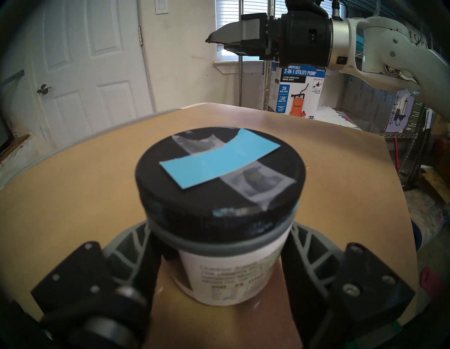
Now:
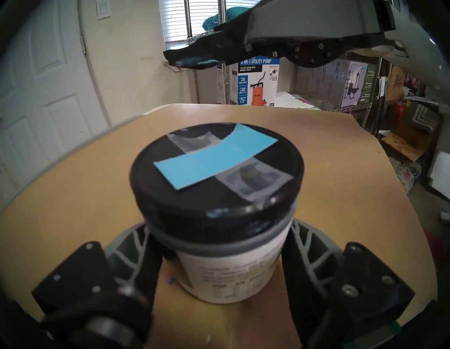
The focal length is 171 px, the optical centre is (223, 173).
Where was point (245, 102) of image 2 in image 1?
[283, 111]
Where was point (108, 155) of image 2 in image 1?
[141, 137]
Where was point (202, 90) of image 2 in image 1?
[245, 94]
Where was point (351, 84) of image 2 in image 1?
[398, 109]
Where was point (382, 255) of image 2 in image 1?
hidden
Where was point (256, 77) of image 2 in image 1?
[298, 88]
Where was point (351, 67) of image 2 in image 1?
[399, 93]
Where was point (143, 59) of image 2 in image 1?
[194, 58]
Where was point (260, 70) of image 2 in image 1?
[303, 82]
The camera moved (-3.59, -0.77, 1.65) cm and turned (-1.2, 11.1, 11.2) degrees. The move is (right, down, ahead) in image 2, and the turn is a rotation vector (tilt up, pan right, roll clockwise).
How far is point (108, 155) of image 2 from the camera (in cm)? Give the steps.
Match in image 1: (141, 137)
Lens distortion: too large to triangulate
Depth by eye ~ 23.7 cm
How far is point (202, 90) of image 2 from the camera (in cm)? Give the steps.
Match in image 1: (245, 94)
Lens distortion: small
With the camera's turn undone = (245, 94) rotated by (1.2, -11.1, -11.2) degrees = (196, 90)
Disparity in x = 196 - 202 = -6 px, too small to triangulate
Depth by eye ~ 100.3 cm
